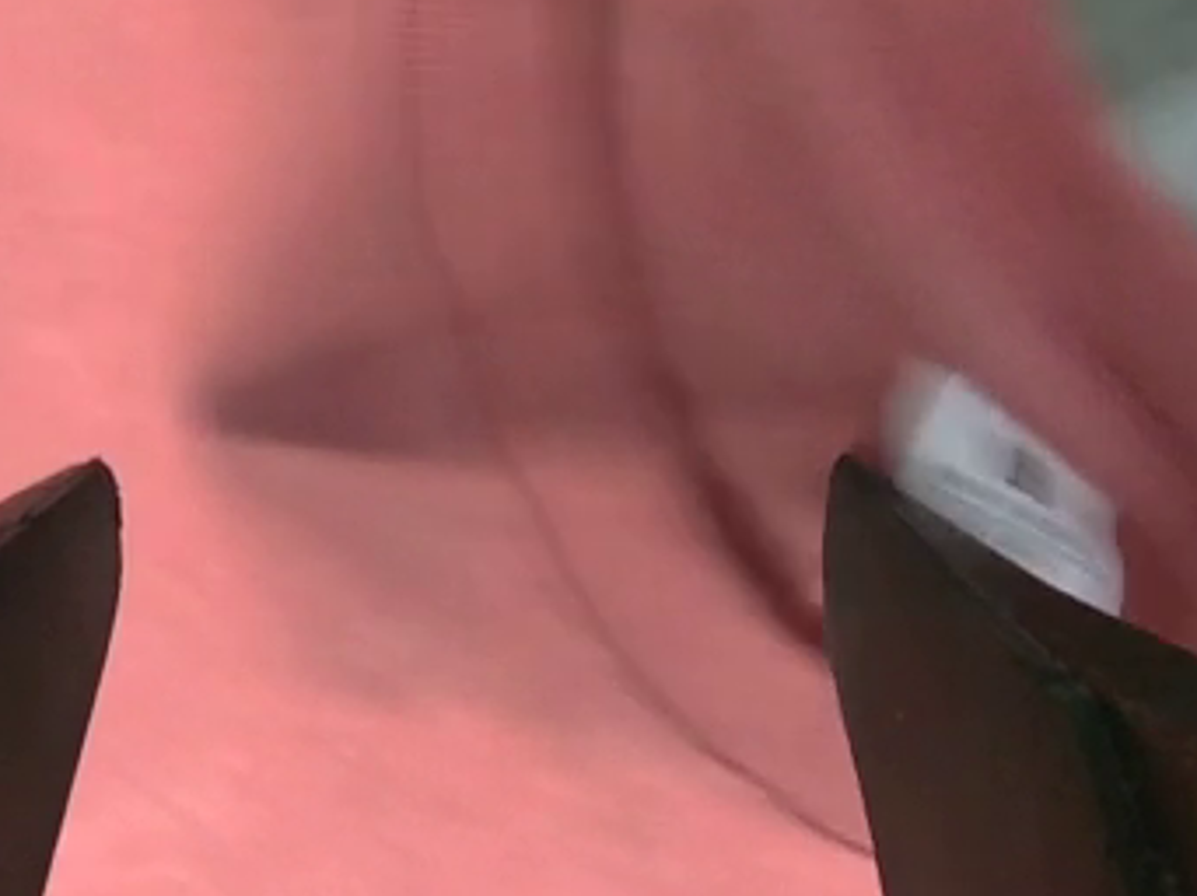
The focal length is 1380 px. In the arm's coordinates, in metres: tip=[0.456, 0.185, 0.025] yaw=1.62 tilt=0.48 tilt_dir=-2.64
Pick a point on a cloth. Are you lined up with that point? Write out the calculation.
Cloth: at (365, 19)
Spot straight below the gripper: (480, 471)
Error right in the image ~ -0.011 m
Error up in the image ~ 0.051 m
Image right, in the arm's axes = (cos(yaw), sin(yaw)) = (cos(1.62), sin(1.62)) = (-0.049, 0.999)
Image up, in the arm's axes = (-sin(yaw), cos(yaw)) = (-0.999, -0.049)
Move = error right * image right + error up * image up = -0.011 * (-0.049, 0.999) + 0.051 * (-0.999, -0.049) = (-0.050, -0.013) m
Goal = tip + move = (0.456, 0.185) + (-0.050, -0.013) = (0.406, 0.172) m
Distance to move = sqrt((-0.050)**2 + (-0.013)**2) = 0.052 m
Lined up (within 0.02 m)? 0.052 >= 0.02, so no
